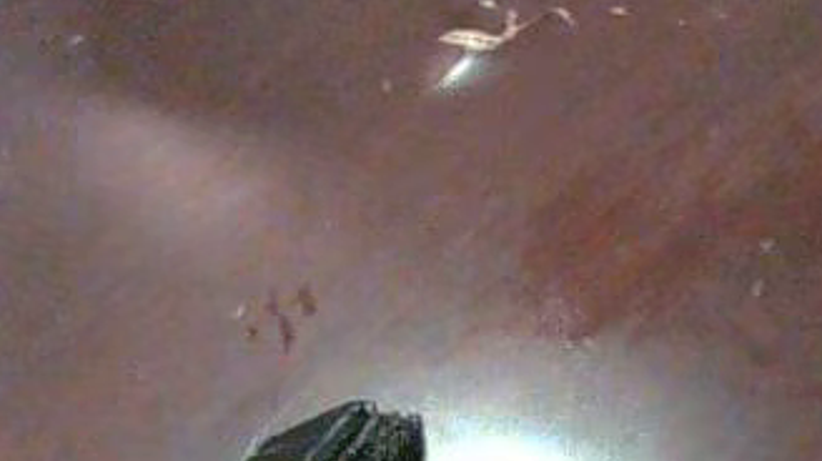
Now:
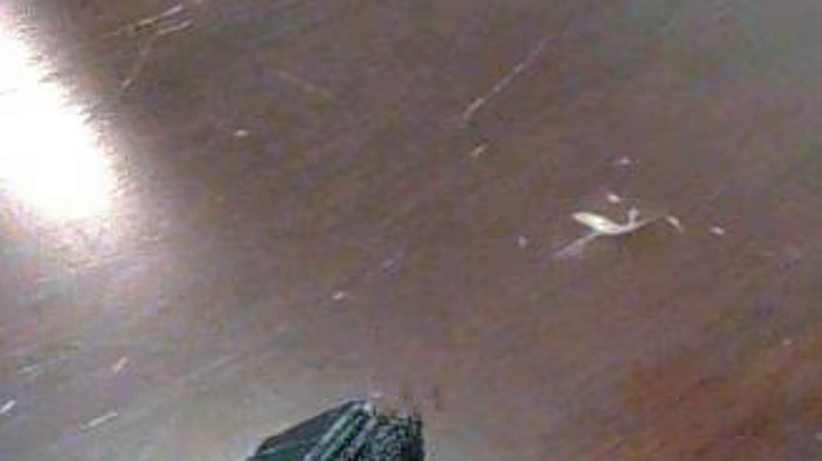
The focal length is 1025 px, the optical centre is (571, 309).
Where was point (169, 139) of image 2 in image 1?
[5, 67]
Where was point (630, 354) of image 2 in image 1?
[523, 194]
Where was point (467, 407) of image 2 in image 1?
[339, 304]
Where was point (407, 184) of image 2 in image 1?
[254, 50]
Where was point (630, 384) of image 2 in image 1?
[526, 232]
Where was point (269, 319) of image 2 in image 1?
[120, 250]
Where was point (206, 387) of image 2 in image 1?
[60, 345]
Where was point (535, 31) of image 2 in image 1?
out of view
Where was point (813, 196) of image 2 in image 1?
out of view
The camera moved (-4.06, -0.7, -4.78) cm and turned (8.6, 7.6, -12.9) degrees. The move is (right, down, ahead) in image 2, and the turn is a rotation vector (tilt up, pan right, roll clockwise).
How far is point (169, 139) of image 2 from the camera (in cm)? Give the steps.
Match in image 1: (5, 67)
Lens distortion: small
With the camera's turn undone = (5, 67) rotated by (-8.6, -7.6, 12.9) degrees = (-106, 70)
Disparity in x = -106 - 169 = -275 px
Pixels from centre = -106 - 571 = -677 px
Depth = (focal length * move right - pixels from centre * move ahead) / disparity = (1025 * (-4.06) - (-677) * (-4.78)) / (-275) = (-4161.5 - 3236.06) / (-275) = -7397.56 / (-275) = 26.9 cm
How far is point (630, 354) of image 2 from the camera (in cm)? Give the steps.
Match in image 1: (523, 194)
Lens distortion: small
With the camera's turn undone = (523, 194) rotated by (-8.6, -7.6, 12.9) degrees = (397, 324)
Disparity in x = 397 - 630 = -233 px
Pixels from centre = 397 - 571 = -174 px
Depth = (focal length * move right - pixels from centre * move ahead) / disparity = (1025 * (-4.06) - (-174) * (-4.78)) / (-233) = (-4161.5 - 831.72) / (-233) = -4993.22 / (-233) = 21.4 cm
